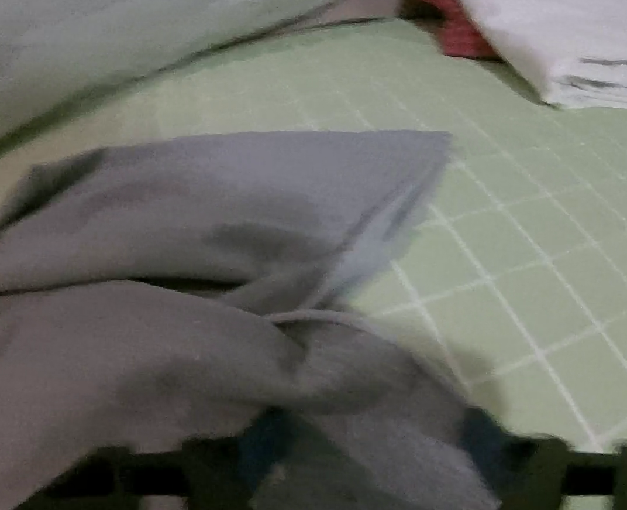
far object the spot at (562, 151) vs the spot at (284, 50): the spot at (284, 50)
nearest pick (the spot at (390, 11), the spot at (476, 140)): the spot at (476, 140)
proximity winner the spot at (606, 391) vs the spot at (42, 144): the spot at (606, 391)
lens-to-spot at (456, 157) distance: 275 mm
